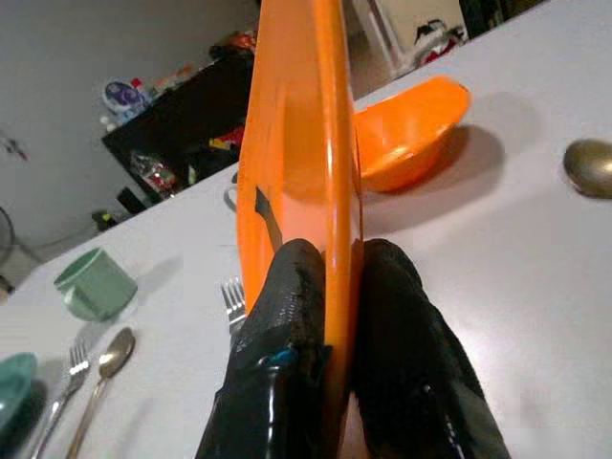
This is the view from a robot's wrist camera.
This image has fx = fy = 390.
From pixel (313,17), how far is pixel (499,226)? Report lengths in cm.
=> 28.3 centimetres
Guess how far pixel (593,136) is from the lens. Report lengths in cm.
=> It's roughly 33.1 centimetres from the lens.
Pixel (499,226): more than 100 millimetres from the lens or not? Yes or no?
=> Yes
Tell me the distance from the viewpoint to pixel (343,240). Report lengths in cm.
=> Roughly 6.3 centimetres from the viewpoint.
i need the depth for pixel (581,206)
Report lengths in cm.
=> Depth: 27.9 centimetres.
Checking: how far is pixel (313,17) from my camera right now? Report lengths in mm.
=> Close to 72 millimetres.
